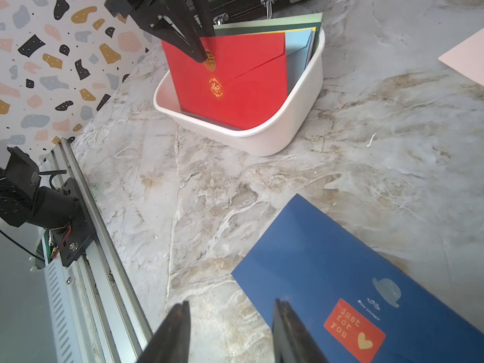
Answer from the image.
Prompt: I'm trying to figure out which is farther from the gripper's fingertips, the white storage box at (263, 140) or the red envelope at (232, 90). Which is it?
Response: red envelope

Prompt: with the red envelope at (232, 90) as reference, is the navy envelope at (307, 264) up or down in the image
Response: down

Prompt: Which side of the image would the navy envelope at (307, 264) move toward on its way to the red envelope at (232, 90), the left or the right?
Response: left

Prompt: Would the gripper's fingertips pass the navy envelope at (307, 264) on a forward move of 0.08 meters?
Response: no

